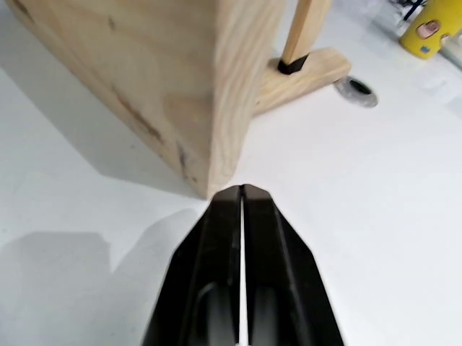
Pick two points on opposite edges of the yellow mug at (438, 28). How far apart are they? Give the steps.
True span ≈ 6.7 cm
Edge pixels: (419, 14), (450, 37)
Span in pixels = √((450 − 419)² + (37 − 14)²) = 39 px
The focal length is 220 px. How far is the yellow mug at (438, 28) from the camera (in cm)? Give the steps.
Depth = focal length × true span ÷ span in pixels = 220 × 6.7 ÷ 39 = 37.8 cm
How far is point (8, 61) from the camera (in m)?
0.157
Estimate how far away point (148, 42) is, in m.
0.085
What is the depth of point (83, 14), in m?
0.106
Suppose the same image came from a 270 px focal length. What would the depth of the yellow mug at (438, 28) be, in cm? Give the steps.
Depth = focal length × true span ÷ span in pixels = 270 × 6.7 ÷ 39 = 46.4 cm
